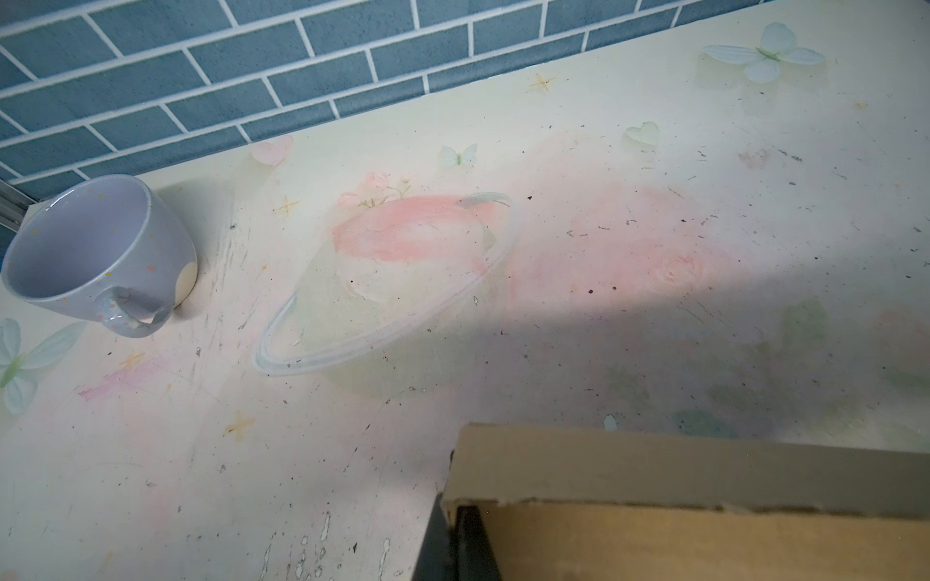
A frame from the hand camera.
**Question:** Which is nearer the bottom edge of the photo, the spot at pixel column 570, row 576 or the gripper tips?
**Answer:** the spot at pixel column 570, row 576

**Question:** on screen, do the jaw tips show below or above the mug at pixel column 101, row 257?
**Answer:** below

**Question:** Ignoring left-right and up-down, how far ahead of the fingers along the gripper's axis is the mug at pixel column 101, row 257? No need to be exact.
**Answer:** 10 inches

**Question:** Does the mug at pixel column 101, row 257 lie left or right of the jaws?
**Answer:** left

